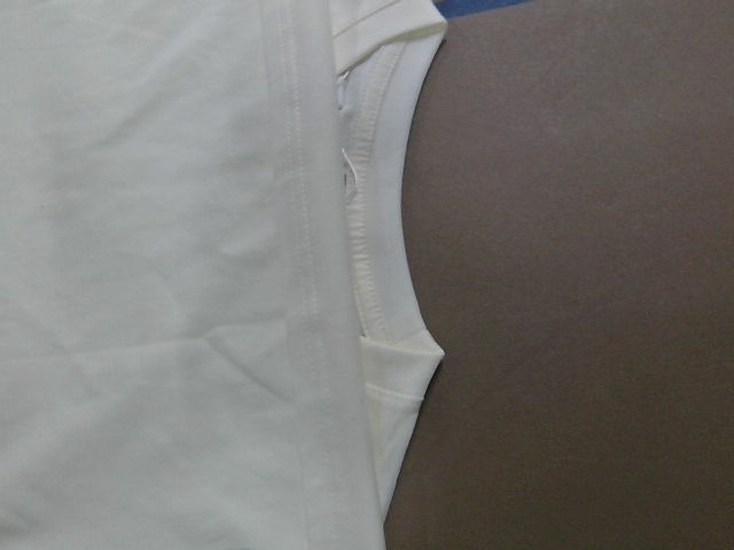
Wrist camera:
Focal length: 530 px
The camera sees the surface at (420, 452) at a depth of 0.239 m.
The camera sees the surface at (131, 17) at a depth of 0.308 m.
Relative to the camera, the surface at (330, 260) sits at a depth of 0.254 m.
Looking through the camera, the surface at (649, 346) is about 0.225 m away.
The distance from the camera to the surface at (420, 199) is 0.256 m.
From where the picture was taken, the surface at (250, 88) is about 0.284 m away.
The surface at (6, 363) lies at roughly 0.290 m from the camera.
